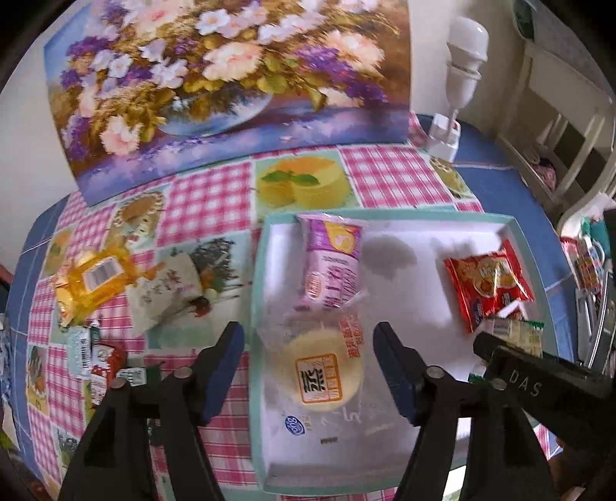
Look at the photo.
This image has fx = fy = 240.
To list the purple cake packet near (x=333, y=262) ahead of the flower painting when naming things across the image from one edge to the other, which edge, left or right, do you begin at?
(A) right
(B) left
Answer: (A) right
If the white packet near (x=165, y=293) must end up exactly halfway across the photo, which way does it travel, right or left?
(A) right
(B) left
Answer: (A) right
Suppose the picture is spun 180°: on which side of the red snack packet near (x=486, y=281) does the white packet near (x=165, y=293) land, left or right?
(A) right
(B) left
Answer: (A) right
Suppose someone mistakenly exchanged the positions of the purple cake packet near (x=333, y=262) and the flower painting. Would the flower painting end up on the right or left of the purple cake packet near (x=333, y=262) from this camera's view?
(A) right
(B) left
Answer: (A) right
